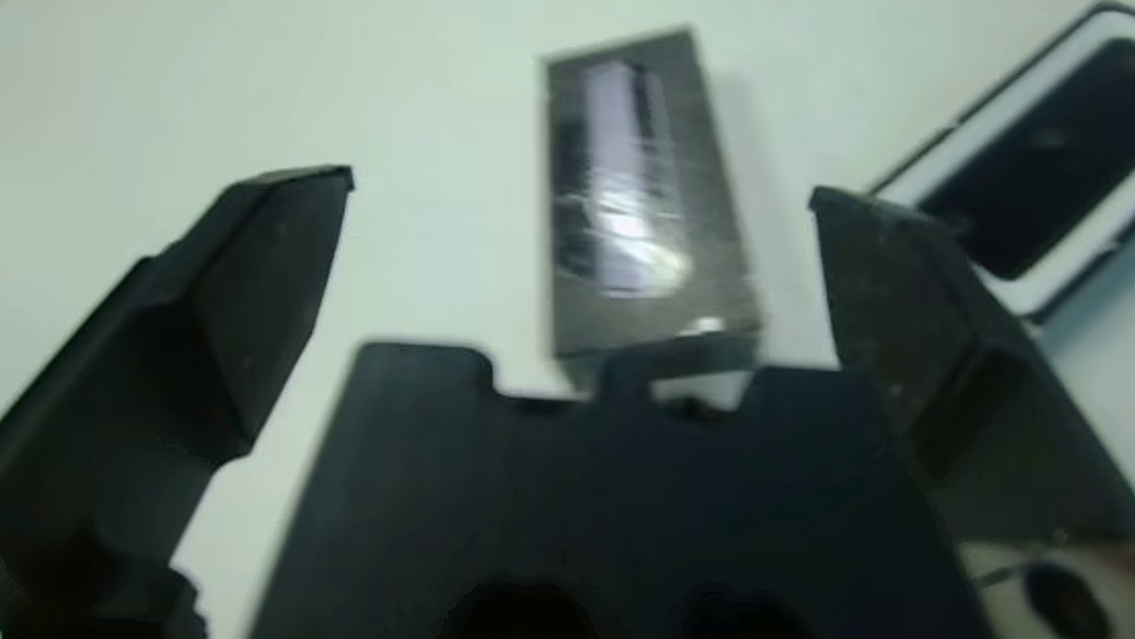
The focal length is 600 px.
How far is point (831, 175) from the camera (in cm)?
19.9
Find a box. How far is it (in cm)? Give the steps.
Position in the image: (647, 252)
Opposite edges: (550, 220), (729, 197)
Size in pixels = √((729 - 550)² + (220 - 197)²) = 180 px
Real size ≈ 4.8 cm
Distance = focal length · real size / size in pixels = 600 · 4.8 / 180 = 16.0 cm
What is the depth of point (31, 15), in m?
0.379
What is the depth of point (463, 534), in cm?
4.4
